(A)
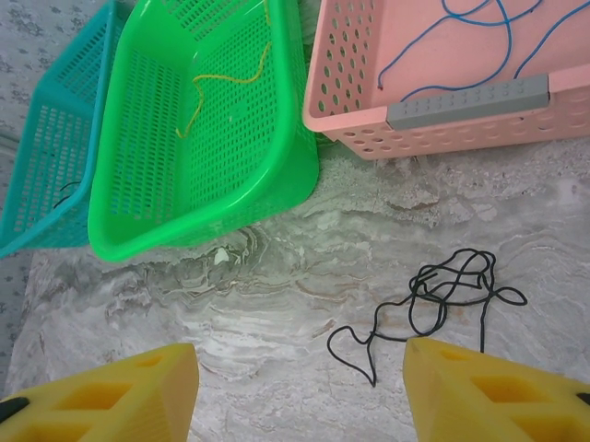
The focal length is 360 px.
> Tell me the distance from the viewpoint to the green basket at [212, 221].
0.267 m.
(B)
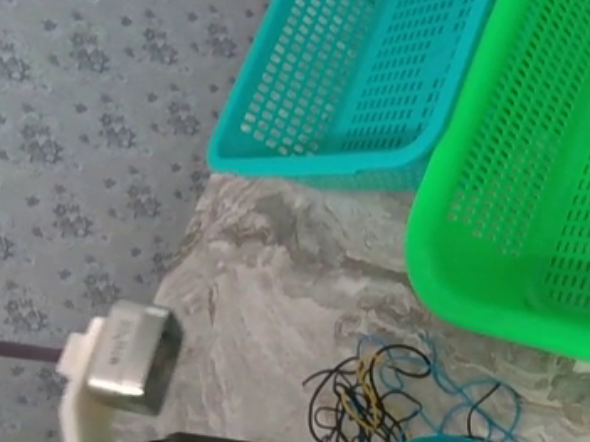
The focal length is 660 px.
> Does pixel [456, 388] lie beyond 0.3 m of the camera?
Yes.
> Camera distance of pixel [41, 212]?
0.762 m.
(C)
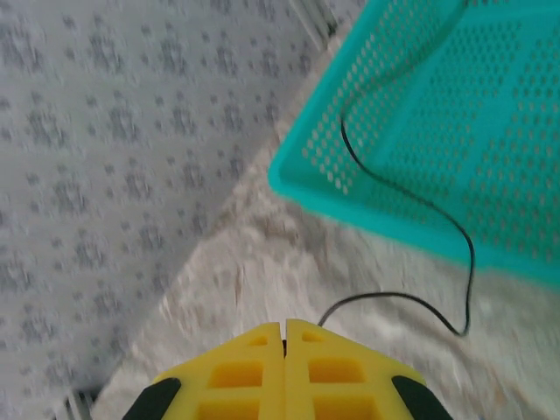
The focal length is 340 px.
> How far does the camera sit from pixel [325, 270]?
0.360 m.
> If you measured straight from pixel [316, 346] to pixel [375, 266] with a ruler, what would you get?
0.270 m.
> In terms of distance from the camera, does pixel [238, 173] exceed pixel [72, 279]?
Yes.
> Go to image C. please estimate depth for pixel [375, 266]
0.331 m.
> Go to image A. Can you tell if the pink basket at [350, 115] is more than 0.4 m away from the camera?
No.
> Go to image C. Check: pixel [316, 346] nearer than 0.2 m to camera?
Yes.
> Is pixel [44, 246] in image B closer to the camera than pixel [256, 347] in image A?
No.
